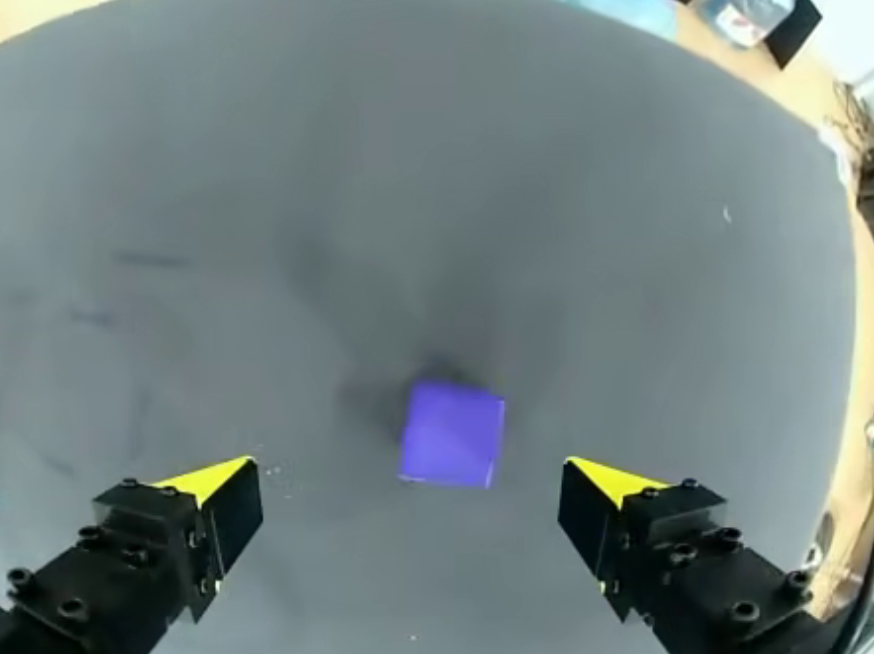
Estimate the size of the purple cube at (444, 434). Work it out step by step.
Physical size ≈ 3.1 cm
Opposite edges: (404, 429), (500, 441)
Size in pixels = √((500 - 404)² + (441 - 429)²) = 97 px
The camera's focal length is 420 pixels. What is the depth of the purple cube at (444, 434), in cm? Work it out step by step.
Depth = focal length · physical size / size in pixels = 420 · 3.1 / 97 = 13.4 cm
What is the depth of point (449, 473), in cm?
12.7
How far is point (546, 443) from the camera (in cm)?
15.9
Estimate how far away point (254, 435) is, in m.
0.156
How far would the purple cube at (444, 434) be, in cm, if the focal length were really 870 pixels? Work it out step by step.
Depth = focal length · physical size / size in pixels = 870 · 3.1 / 97 = 27.8 cm
